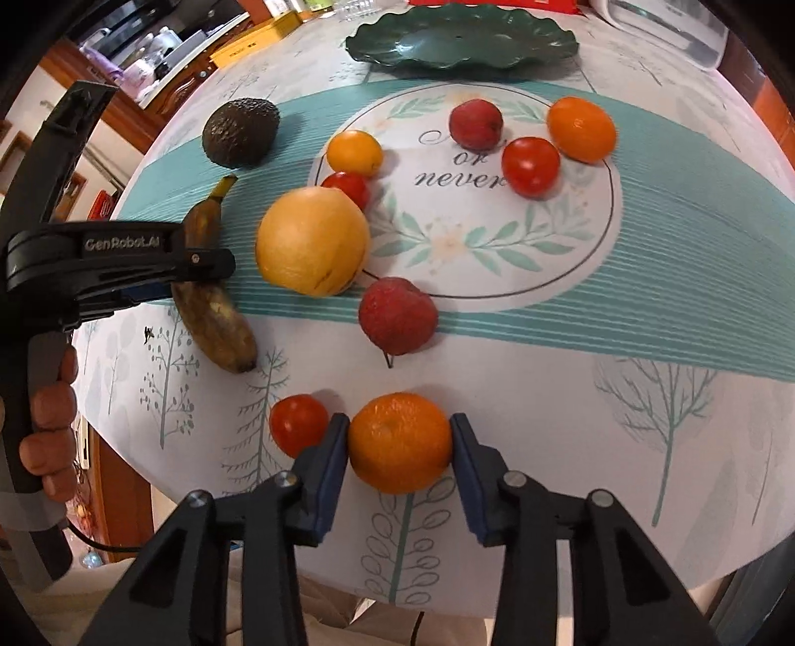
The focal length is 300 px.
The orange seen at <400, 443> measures 3.8 centimeters across.
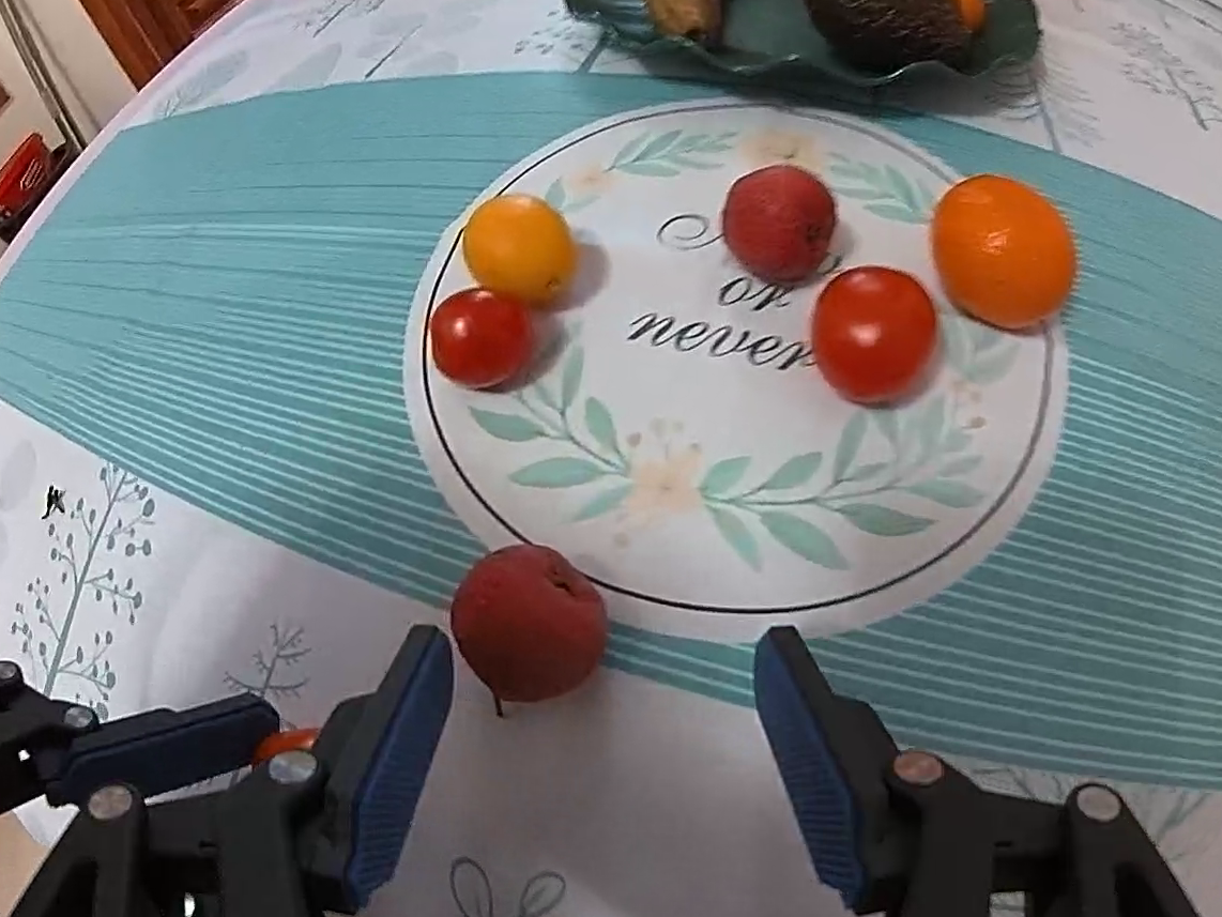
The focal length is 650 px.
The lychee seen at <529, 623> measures 3.0 centimeters across.
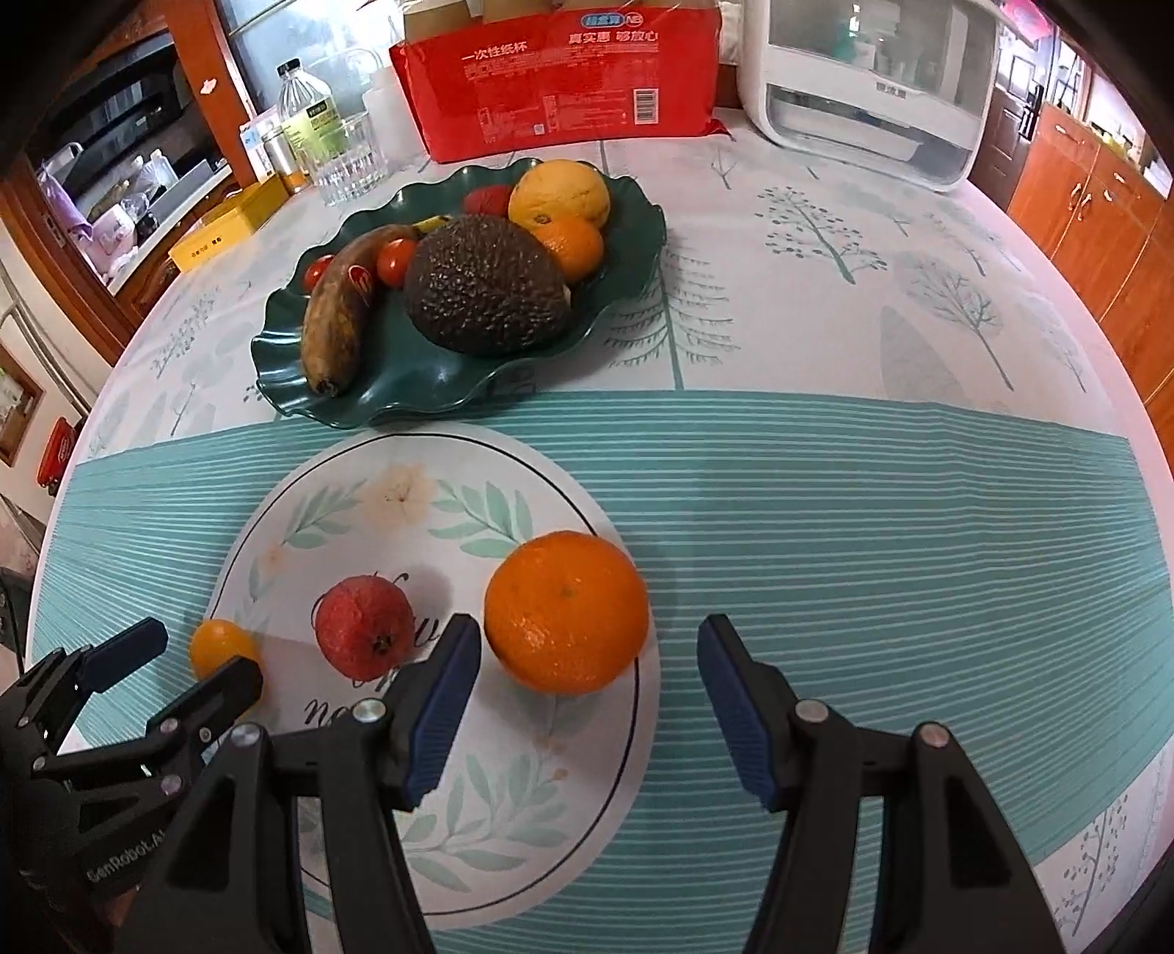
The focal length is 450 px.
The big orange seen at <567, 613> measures 4.4 centimeters across.
